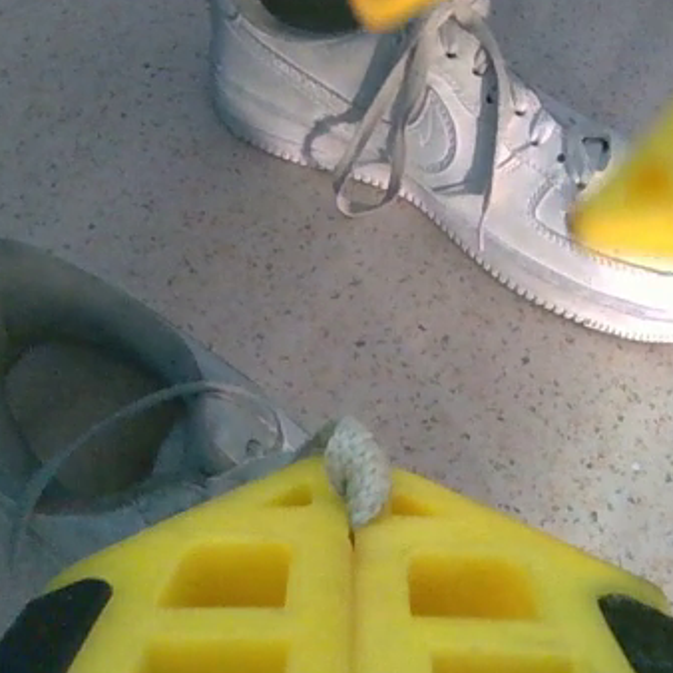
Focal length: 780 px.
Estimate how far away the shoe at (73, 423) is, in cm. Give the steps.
Actual span ≈ 7.0 cm
Endpoints: (11, 510), (153, 313)
Span in pixels = √((153 − 11)² + (510 − 313)²) = 243 px
Distance from the camera = focal length × actual span / span in pixels = 780 × 7.0 / 243 = 22.5 cm
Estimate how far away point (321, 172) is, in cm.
40.3
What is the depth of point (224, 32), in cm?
35.8
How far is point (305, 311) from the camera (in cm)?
35.7
